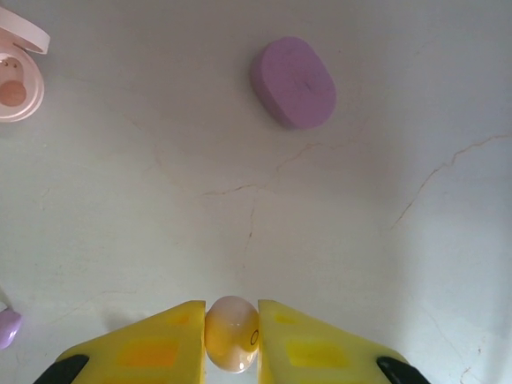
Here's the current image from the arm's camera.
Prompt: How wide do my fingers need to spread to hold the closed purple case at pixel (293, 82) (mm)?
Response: 44 millimetres

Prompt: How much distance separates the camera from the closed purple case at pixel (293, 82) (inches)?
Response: 8.4 inches

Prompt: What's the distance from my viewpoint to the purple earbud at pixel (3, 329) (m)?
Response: 0.197 metres

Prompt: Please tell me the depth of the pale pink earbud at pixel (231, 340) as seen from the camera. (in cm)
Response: 8.4 centimetres

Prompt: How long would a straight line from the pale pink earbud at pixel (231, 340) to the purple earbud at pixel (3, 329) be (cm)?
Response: 17.7 centimetres

